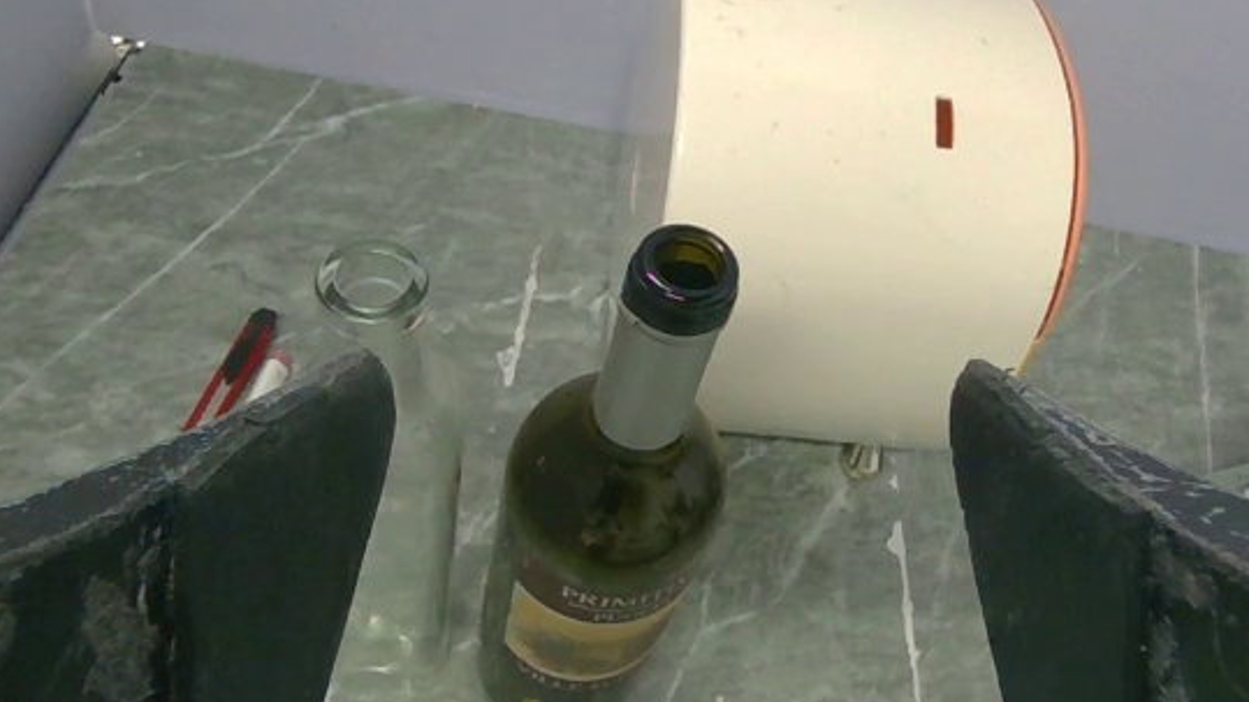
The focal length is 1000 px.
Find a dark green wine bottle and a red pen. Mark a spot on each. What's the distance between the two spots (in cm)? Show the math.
Dark green wine bottle: at (612, 496), depth ≈ 30.5 cm
Red pen: at (251, 346), depth ≈ 52.4 cm
Offset in the image plane ≈ 21.3 cm
Depth offset = 52.4 - 30.5 = 21.9 cm
Total distance = √(offset in the image plane² + depth offset²) = √(21.3² + 21.9²) = 30.5 cm
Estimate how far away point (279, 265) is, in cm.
57.2
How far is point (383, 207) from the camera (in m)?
0.617
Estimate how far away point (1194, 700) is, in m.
0.076
